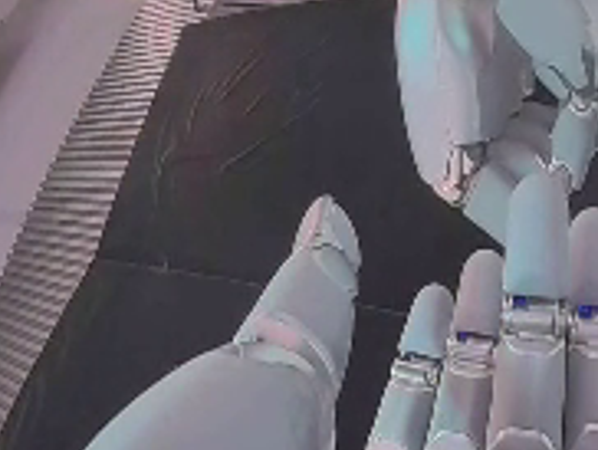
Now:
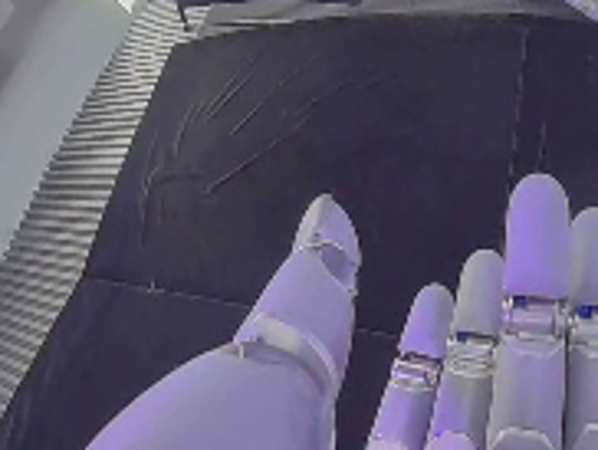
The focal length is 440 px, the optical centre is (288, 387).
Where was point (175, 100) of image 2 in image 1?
[187, 81]
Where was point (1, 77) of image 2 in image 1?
[11, 60]
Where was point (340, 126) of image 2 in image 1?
[353, 106]
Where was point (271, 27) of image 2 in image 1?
[282, 8]
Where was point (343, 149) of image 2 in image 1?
[356, 129]
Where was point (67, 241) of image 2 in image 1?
[78, 222]
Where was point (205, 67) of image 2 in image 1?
[217, 47]
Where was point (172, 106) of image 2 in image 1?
[184, 87]
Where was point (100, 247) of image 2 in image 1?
[113, 228]
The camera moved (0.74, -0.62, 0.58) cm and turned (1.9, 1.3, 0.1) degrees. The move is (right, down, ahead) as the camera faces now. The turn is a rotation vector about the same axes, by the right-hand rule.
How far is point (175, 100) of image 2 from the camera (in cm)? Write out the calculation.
In image 1: (187, 81)
Lens distortion: too large to triangulate
Depth by eye ≈ 115.1 cm
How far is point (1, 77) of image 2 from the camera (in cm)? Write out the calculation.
In image 1: (11, 60)
Lens distortion: too large to triangulate
Depth by eye ≈ 147.9 cm
